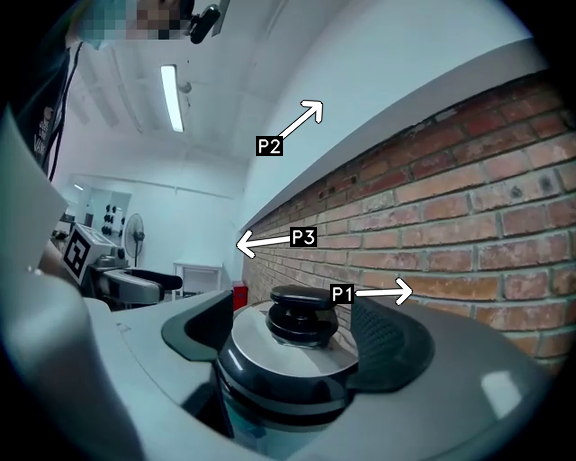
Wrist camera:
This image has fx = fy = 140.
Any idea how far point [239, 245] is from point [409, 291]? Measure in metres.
2.69 m.
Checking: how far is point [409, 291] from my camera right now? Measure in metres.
0.25 m.
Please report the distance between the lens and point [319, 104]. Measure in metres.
0.49 m.
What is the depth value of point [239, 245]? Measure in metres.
2.61 m.
